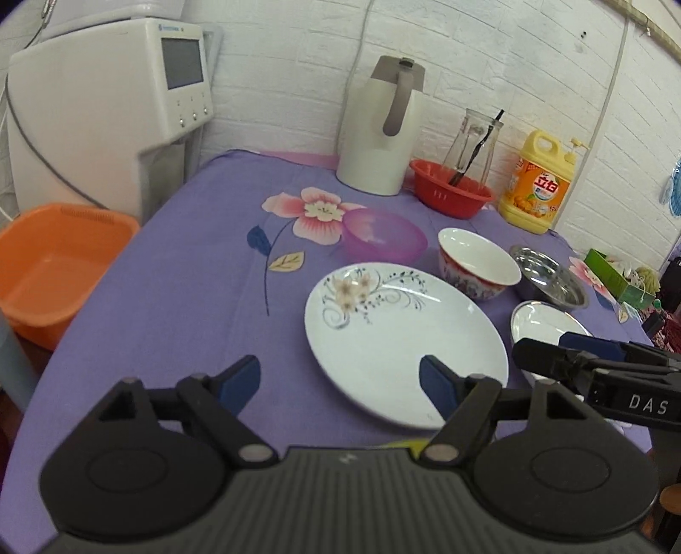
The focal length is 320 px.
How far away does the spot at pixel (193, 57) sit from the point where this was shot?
I'd estimate 43.2 cm.
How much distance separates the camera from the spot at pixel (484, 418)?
Close to 7.3 cm.
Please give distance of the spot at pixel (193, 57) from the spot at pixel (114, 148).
I'd say 23.0 cm.
